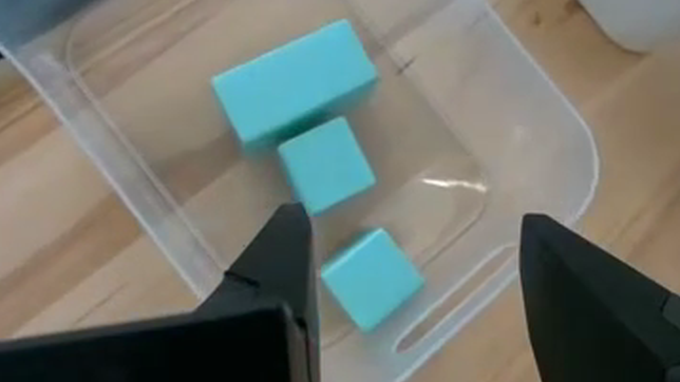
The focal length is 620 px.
Could you estimate how far the teal cube near (329,173) is from the camera?
It's 0.239 m away.
How far does the teal block near (371,276) lie from the point of view of this shot?
I'd say 0.235 m.
Width of the teal block near (371,276) please.
Probably around 0.030 m.
